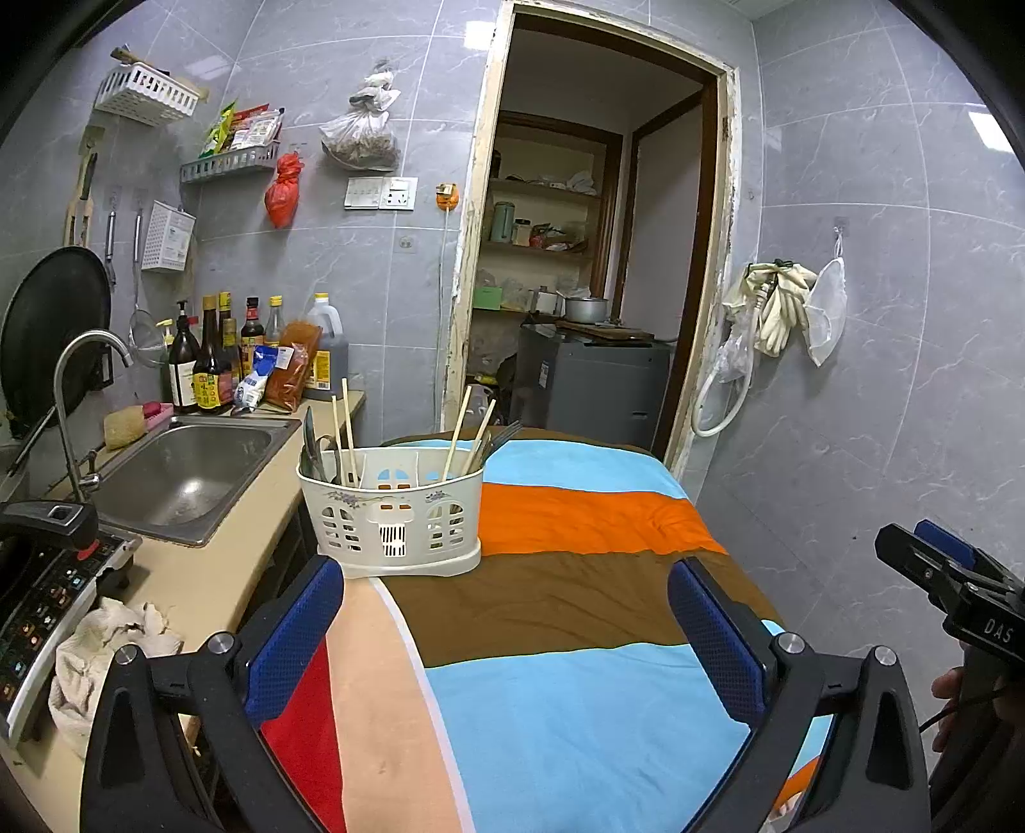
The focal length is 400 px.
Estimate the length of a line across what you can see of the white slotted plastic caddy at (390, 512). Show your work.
True size: about 13.6 cm
Edge pixels: (389, 447), (391, 574)
Size in the image = sqrt((391 - 389)^2 + (574 - 447)^2) = 127 px
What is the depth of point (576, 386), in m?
1.42
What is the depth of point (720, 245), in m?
0.93
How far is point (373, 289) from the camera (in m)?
0.86
